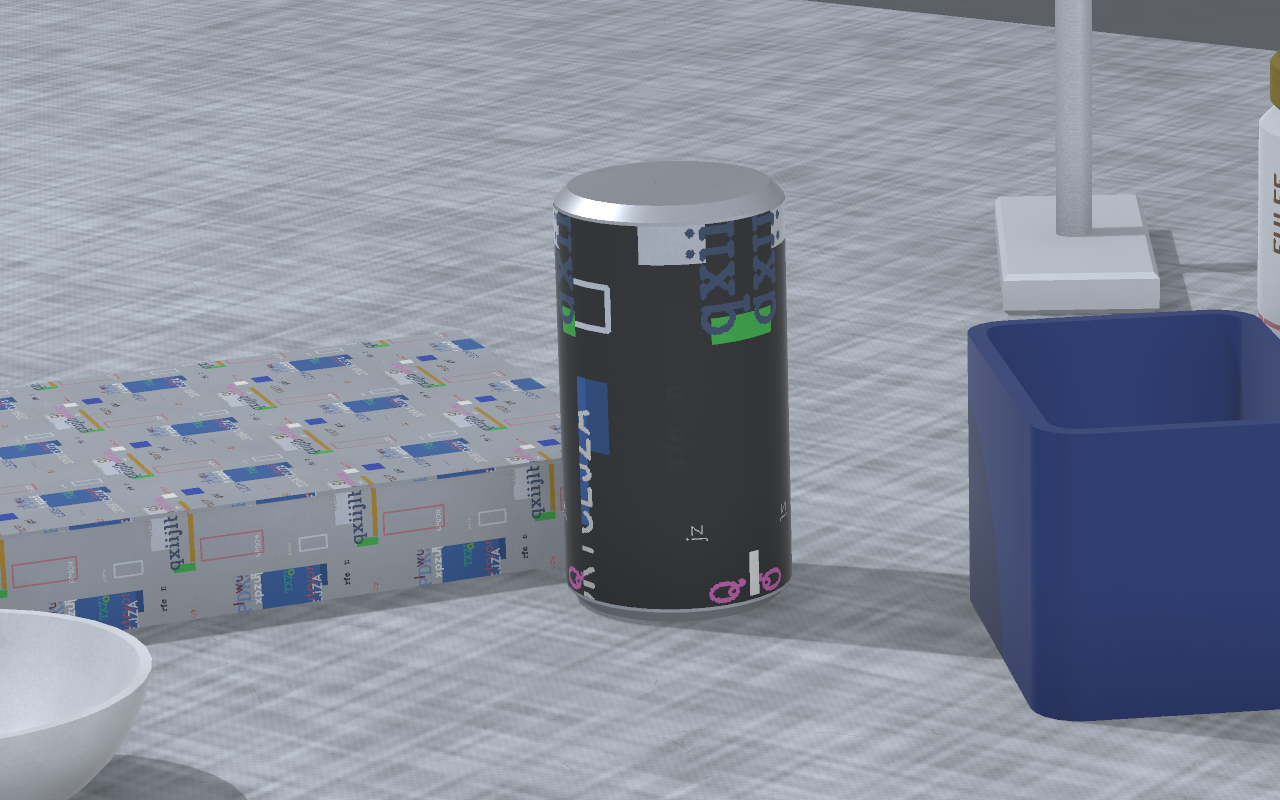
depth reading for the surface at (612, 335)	1.3 m
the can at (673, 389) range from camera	1.3 m
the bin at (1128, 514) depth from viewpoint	1.2 m
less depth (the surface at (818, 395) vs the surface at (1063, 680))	the surface at (1063, 680)
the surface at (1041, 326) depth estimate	1.3 m
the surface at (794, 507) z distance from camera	1.4 m
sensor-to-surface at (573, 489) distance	1.3 m
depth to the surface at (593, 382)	1.3 m
